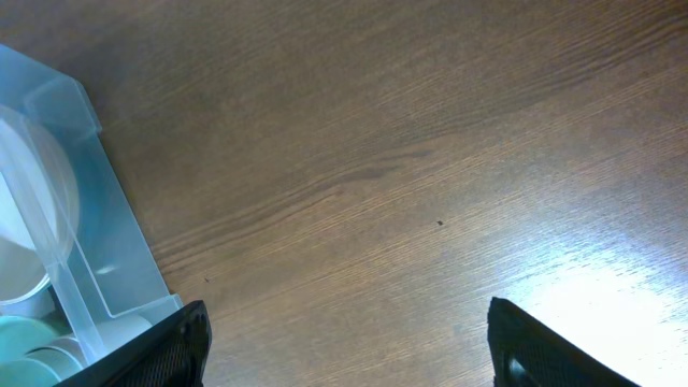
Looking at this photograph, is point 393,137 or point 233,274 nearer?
point 393,137

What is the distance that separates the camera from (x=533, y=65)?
33.9 cm

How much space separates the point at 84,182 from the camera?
0.352 meters

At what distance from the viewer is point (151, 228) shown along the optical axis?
1.283 ft

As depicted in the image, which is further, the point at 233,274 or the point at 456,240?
the point at 233,274

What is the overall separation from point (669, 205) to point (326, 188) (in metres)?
0.329

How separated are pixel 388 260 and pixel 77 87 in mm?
397

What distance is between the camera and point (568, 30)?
0.335m

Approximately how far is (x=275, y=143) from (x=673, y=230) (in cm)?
39.6

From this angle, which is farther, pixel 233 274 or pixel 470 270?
pixel 233 274

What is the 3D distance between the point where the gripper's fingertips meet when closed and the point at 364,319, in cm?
28.8

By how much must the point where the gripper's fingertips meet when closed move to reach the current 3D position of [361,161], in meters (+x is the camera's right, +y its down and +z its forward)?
(0.022, -0.066, 0.266)

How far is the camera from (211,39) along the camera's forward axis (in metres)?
0.378

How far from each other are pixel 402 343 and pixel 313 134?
236mm

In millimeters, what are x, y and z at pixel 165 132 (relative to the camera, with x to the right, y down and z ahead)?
(-196, -66, 387)

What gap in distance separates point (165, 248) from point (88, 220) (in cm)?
8.0

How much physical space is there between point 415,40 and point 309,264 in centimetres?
25.6

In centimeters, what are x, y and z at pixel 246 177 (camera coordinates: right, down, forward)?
(-10.1, -1.6, 37.6)

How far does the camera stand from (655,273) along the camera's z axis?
1.081ft

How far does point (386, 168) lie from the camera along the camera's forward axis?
35.8 centimetres

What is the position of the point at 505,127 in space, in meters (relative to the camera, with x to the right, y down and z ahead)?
(0.163, -0.064, 0.343)

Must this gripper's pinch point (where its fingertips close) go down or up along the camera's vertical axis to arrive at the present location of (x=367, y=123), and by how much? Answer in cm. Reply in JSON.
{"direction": "up", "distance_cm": 10.6}

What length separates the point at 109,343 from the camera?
0.901 feet

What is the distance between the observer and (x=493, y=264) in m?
0.347

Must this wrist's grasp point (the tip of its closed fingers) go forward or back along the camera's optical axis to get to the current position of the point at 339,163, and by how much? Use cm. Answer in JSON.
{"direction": "forward", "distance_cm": 26.9}
